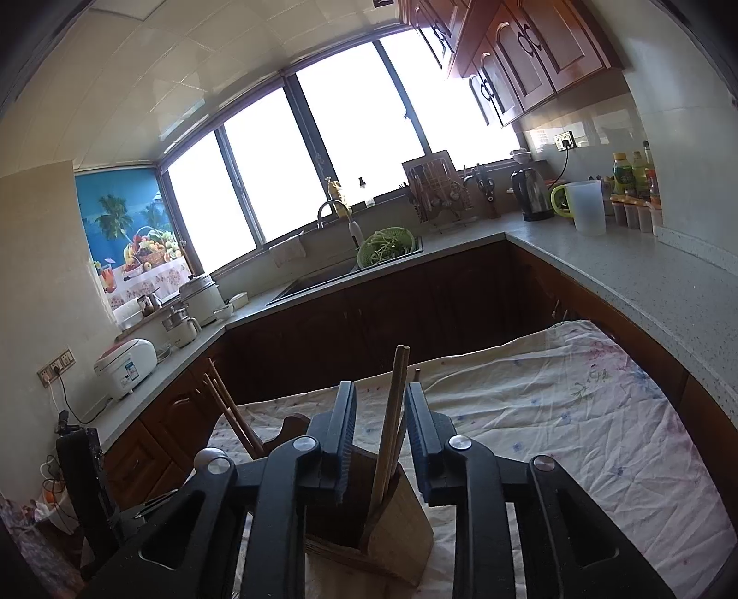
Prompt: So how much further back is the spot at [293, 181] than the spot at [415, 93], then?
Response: 343 millimeters

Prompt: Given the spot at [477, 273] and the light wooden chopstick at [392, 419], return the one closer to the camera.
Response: the light wooden chopstick at [392, 419]

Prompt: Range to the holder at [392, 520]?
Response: 153 millimeters

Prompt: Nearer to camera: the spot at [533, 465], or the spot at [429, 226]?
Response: the spot at [533, 465]

